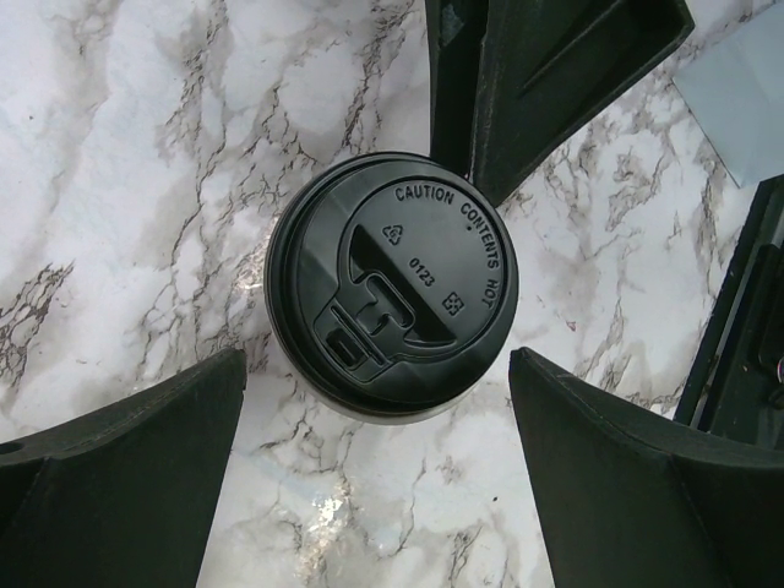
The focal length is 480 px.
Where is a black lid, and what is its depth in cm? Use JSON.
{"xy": [393, 266], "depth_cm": 15.5}
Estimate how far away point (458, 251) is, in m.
0.16
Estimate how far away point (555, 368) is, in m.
0.12
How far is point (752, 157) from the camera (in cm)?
38.6
